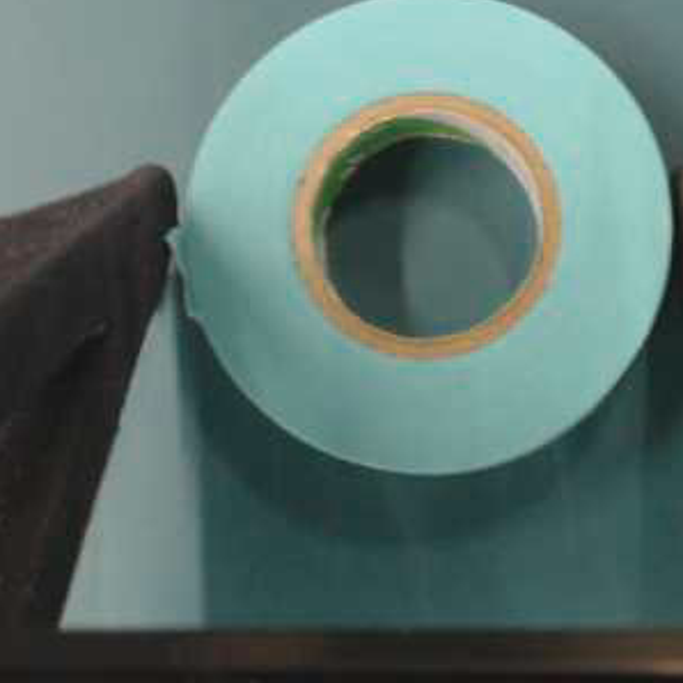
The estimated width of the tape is 0.054 m.
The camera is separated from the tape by 0.169 m.
